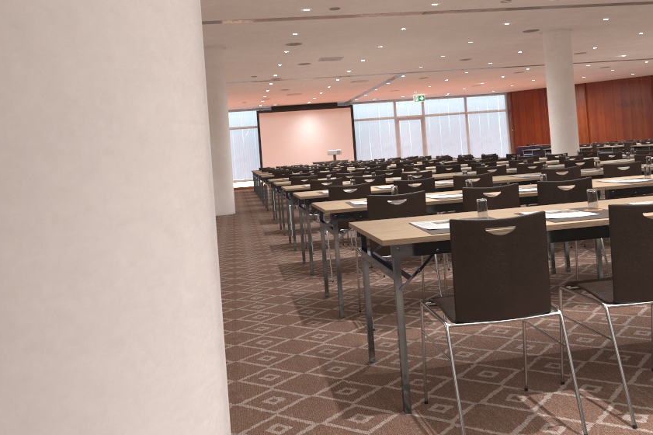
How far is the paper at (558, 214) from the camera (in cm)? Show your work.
Endpoints: (518, 213), (598, 214)
Real size ≈ 43.5 cm
Apparent size = √((598 − 518)² + (214 − 213)²) = 80 px
Focal length ≈ 690 px
Depth = focal length × real size / apparent size = 690 × 43.5 / 80 = 375.2 cm
